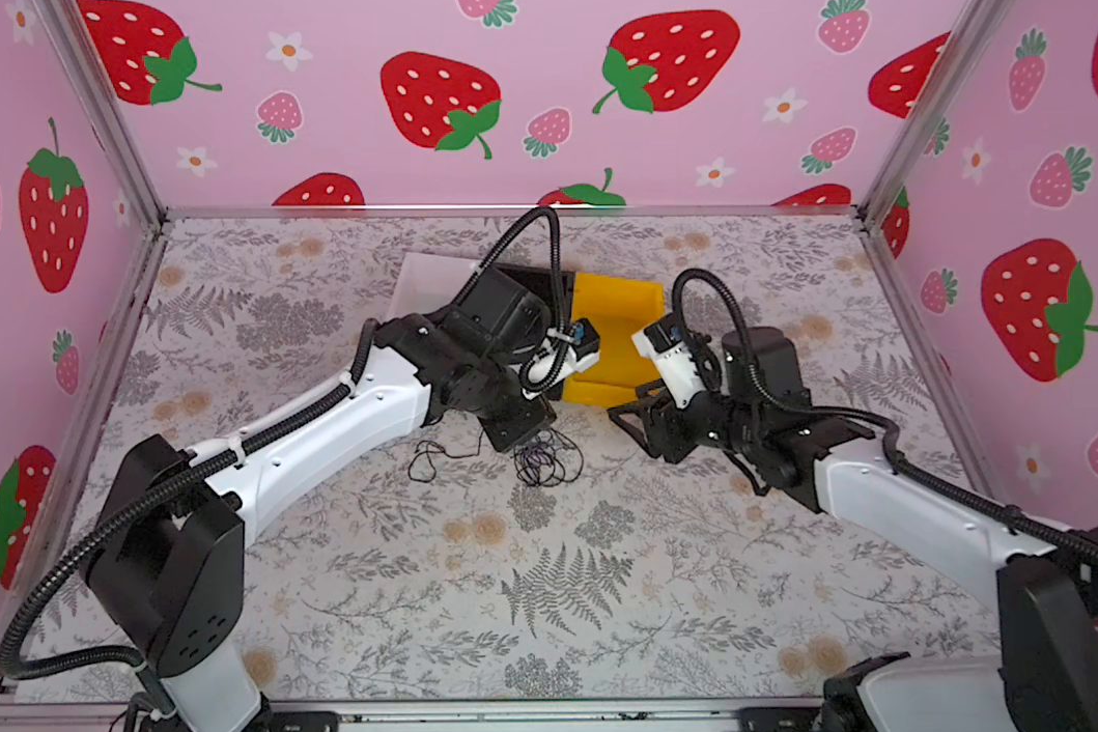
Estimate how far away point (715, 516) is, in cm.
91.4
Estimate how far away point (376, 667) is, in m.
0.809
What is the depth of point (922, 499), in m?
0.544
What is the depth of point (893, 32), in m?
1.036
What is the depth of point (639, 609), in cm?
84.7
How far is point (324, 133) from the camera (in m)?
1.156
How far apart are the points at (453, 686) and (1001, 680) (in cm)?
50.3
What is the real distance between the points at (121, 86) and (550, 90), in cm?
61.7
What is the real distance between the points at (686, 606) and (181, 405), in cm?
68.0
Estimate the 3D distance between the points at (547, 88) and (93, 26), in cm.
62.5
